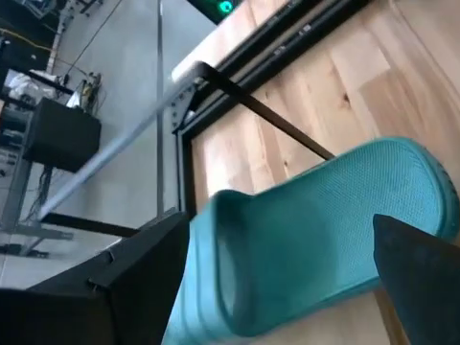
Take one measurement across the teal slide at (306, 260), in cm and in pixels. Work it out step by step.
Physical size ≈ 8.5 cm
Edge pixels: (280, 184), (322, 307)
Apparent size = √((322 - 280)² + (307 - 184)²) = 130 px
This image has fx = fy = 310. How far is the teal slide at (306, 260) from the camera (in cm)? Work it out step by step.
Depth = focal length · physical size / apparent size = 310 · 8.5 / 130 = 20.3 cm
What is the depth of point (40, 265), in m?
2.890
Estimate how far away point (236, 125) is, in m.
0.400
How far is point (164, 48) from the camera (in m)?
2.752
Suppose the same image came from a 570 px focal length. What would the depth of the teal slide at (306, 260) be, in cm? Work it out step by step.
Depth = focal length · physical size / apparent size = 570 · 8.5 / 130 = 37.3 cm
